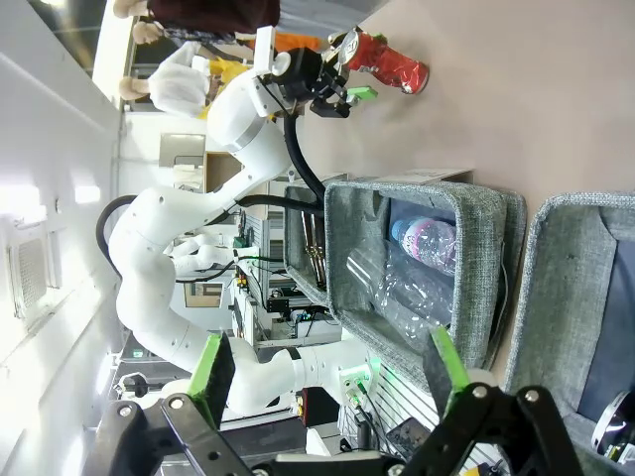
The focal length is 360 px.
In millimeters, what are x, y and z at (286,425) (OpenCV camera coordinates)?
(-356, 2055, 3731)

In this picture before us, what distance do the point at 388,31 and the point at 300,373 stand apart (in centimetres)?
81.4

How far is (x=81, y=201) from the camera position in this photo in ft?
11.288

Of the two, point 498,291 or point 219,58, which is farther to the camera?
point 219,58

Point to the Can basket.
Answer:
[571,232]

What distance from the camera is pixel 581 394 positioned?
24.2 cm

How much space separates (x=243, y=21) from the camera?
1.558 m

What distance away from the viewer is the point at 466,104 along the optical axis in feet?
1.281

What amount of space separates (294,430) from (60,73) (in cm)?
444.8

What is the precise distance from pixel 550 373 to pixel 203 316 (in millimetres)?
5019

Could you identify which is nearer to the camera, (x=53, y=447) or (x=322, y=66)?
(x=322, y=66)

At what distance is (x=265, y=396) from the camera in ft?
2.773

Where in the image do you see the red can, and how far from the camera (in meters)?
(392, 61), 0.444 meters

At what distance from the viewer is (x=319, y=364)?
904mm

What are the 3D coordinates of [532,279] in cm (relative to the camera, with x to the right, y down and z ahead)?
(15.9, 2.4, 23.1)

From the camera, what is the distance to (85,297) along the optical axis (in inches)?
134.79

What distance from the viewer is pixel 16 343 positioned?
6.087ft

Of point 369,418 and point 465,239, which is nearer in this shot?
point 465,239

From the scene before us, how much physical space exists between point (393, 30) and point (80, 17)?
220.99 inches
